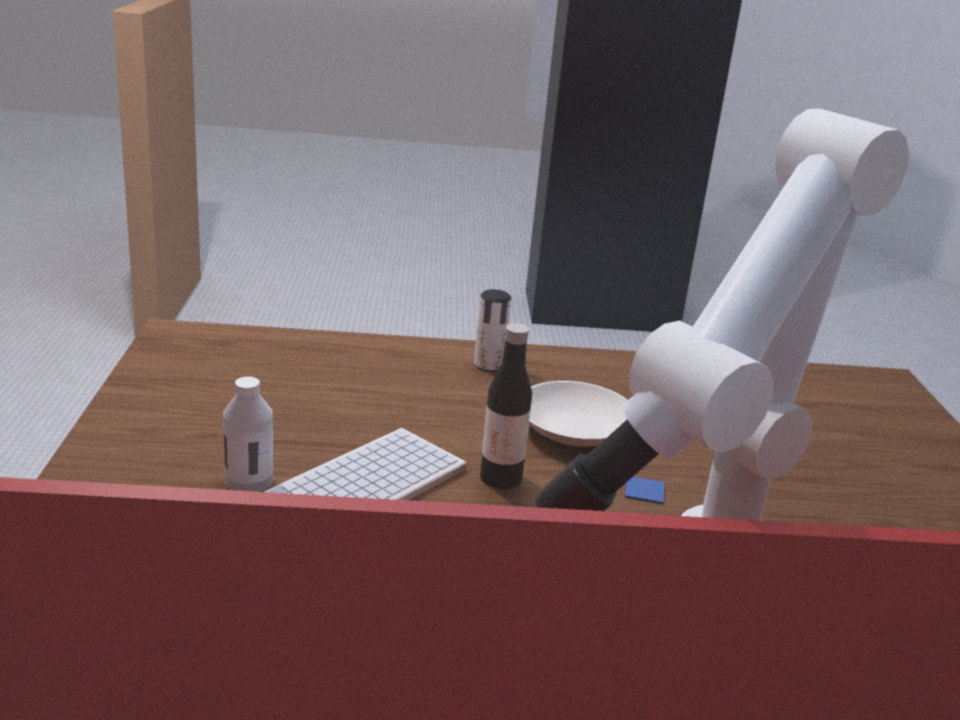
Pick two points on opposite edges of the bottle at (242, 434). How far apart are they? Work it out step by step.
Real span ≈ 6.1 cm
Edges: (224, 434), (272, 434)
Apparent span = 272 − 224 = 48 px
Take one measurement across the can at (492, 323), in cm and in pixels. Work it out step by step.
Real span ≈ 14.1 cm
Edges: (487, 370), (496, 289)
Apparent span = √((496 − 487)² + (370 − 289)²) = 81 px
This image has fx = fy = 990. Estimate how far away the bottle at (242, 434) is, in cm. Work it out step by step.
Depth = focal length × real span / apparent span = 990 × 6.1 / 48 = 125.8 cm
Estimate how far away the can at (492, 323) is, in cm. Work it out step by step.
Depth = focal length × real span / apparent span = 990 × 14.1 / 81 = 172.3 cm
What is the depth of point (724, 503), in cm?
121.8
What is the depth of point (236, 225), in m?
4.172
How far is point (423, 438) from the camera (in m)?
1.481
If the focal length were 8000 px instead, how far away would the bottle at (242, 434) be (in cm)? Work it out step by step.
Depth = focal length × real span / apparent span = 8000 × 6.1 / 48 = 1016.7 cm
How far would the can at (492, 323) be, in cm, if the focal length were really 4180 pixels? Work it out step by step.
Depth = focal length × real span / apparent span = 4180 × 14.1 / 81 = 727.6 cm
